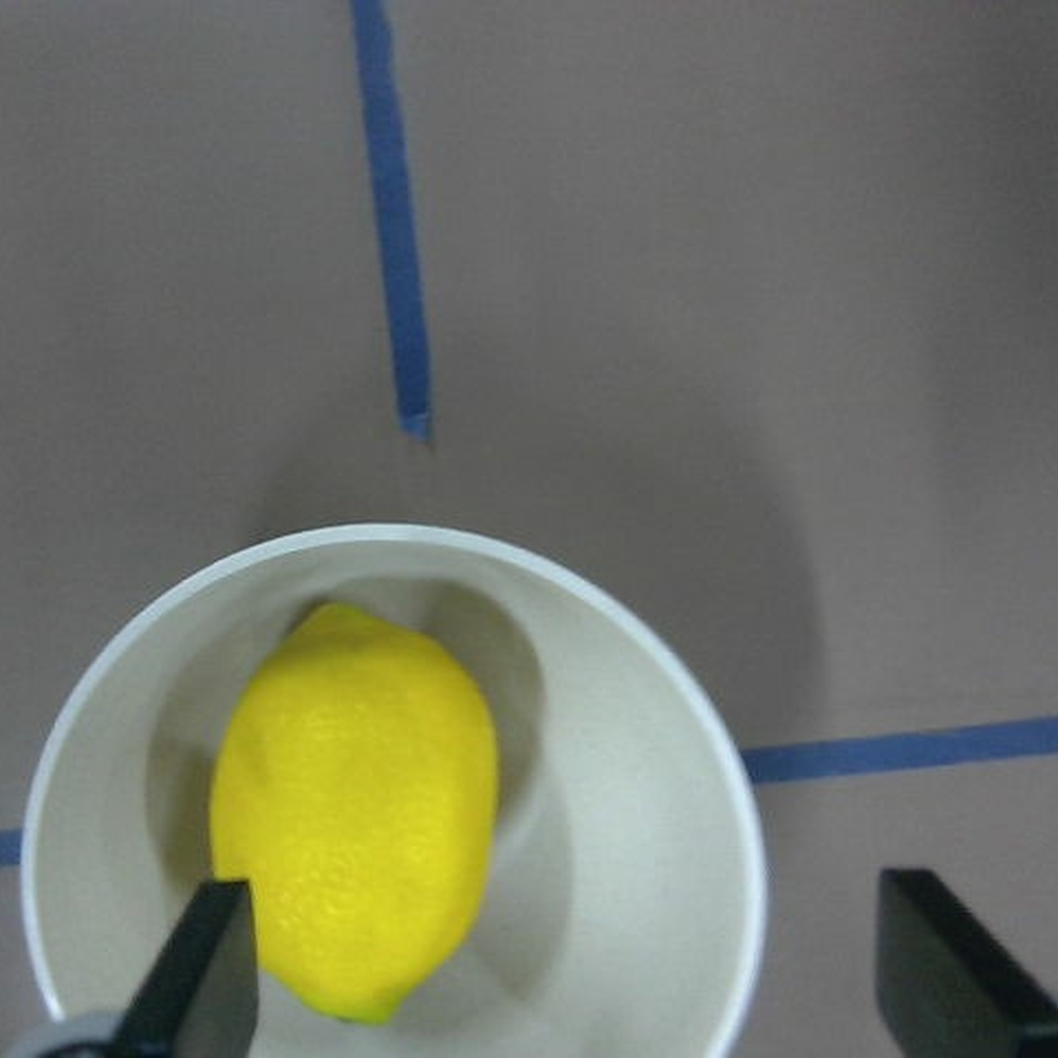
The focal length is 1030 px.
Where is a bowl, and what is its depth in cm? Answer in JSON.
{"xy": [613, 946], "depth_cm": 24.8}
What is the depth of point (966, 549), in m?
0.26
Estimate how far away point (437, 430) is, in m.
0.27
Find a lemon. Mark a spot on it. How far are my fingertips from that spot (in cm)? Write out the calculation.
Where the fingertips would meet: at (558, 898), depth ≈ 16.0 cm
Lemon: at (353, 799), depth ≈ 21.9 cm
Forward = object depth − fingertip depth = 21.9 − 16.0 = 5.9 cm
Right of the fingertips ≈ -3.9 cm
Down from the fingertips ≈ 0.0 cm
Total distance = √(forward² + right² + down²) = √(5.9² + (-3.9)² + 0.0²) = 7.1 cm
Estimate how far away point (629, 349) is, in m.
0.26
